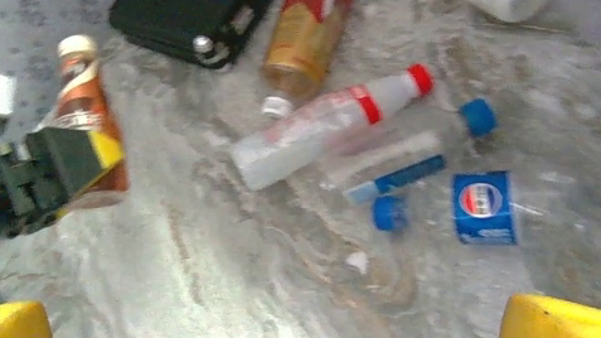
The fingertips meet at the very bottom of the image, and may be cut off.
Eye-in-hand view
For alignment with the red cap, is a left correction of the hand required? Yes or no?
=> No.
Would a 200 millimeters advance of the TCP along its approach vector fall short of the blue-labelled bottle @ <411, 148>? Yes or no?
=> Yes.
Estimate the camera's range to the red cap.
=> About 471 millimeters.
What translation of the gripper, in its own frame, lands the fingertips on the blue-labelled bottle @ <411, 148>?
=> 120 millimeters right, 117 millimeters down, 306 millimeters forward.
